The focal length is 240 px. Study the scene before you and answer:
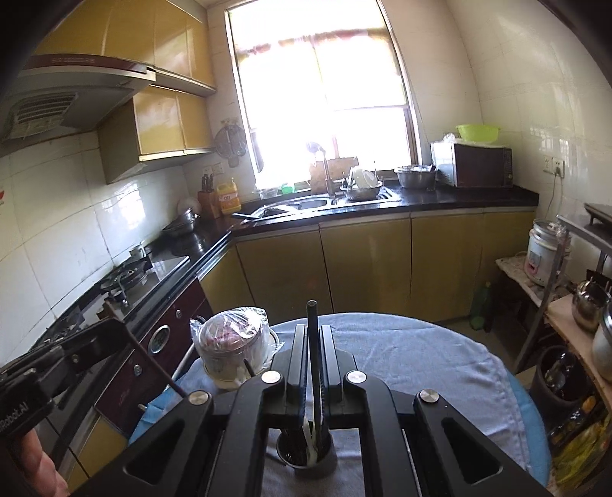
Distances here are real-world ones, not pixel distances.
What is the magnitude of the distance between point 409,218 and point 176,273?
996 mm

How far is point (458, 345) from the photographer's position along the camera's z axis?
461 mm

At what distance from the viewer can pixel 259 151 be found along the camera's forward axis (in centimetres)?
149.4

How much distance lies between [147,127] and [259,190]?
0.91 m

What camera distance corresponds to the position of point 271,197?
157.8 cm

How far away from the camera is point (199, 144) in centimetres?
122.4

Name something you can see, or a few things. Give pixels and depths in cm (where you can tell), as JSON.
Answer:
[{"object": "microwave", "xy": [472, 164], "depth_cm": 95.1}, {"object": "round table", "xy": [440, 366], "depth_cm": 42.9}, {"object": "big window", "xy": [325, 88]}, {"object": "green bowl", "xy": [478, 132], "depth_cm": 90.6}, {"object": "black counter", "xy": [459, 201], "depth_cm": 92.0}, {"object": "shiny sink", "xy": [306, 204]}]

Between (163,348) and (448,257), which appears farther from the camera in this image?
(448,257)

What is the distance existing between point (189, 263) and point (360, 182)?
916 millimetres

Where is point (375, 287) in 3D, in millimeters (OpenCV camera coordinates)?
(336, 93, 1165)

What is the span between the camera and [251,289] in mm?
1244

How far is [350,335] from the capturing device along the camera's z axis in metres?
0.59

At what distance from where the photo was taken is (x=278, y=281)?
1.20 m

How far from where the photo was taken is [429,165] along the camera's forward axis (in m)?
1.34

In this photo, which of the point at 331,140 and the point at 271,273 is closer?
the point at 271,273

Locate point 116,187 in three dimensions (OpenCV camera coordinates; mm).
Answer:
(-1045, -443, 892)

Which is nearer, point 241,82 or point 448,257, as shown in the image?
point 448,257

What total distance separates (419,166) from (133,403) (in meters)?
1.83
